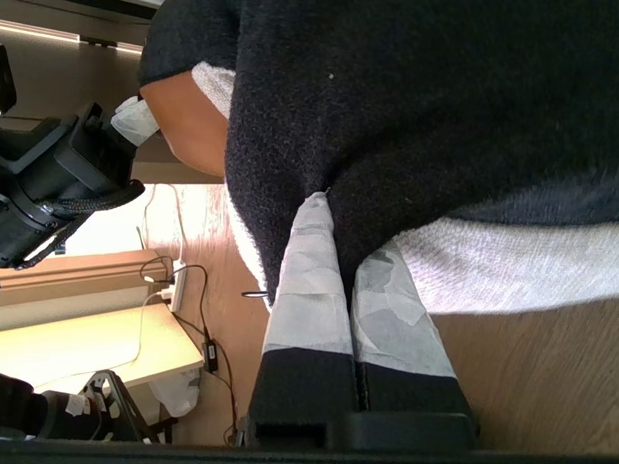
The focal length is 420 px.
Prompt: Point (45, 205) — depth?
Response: roughly 31.9 centimetres

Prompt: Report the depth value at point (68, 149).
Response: roughly 29.9 centimetres

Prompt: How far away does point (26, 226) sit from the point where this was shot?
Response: roughly 32.8 centimetres

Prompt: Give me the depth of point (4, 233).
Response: roughly 32.7 centimetres

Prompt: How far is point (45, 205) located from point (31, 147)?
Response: roughly 4.5 centimetres

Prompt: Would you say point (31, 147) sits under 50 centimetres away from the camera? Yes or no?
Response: yes

